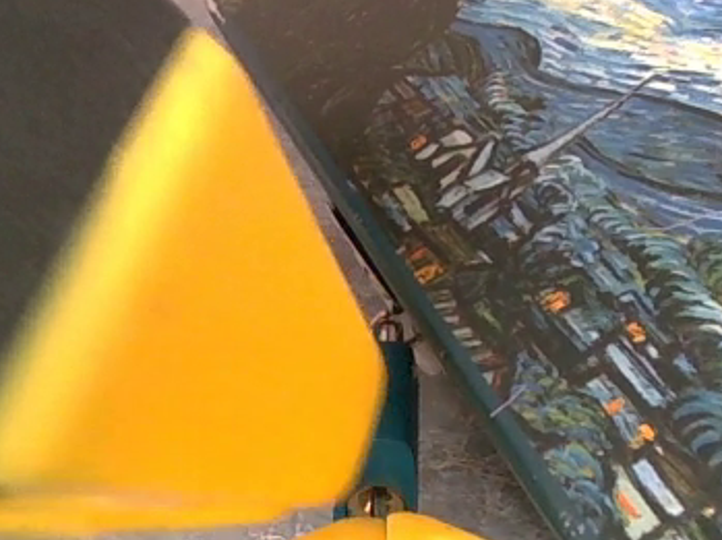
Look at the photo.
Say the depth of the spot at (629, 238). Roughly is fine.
Maybe 0.10 m.
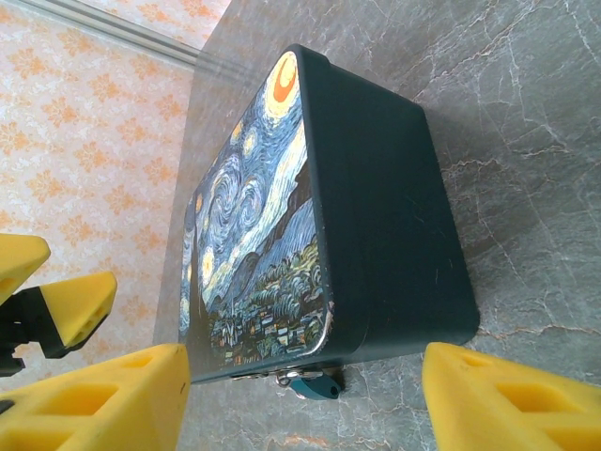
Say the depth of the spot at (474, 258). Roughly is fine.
Maybe 0.15 m.
